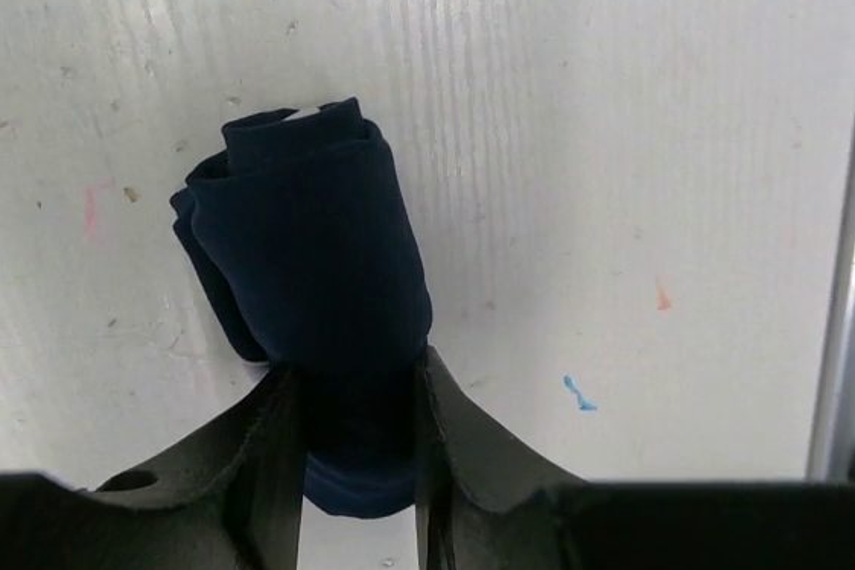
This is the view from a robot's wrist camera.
Prompt: What size is the dark fabric at column 291, row 227 along its longest edge? Answer in centimetres.
Response: Maybe 9.5 cm.

Prompt: Could you estimate how far the dark fabric at column 291, row 227 is from the camera? Answer in centimetres.
Response: I'd estimate 10.8 cm.

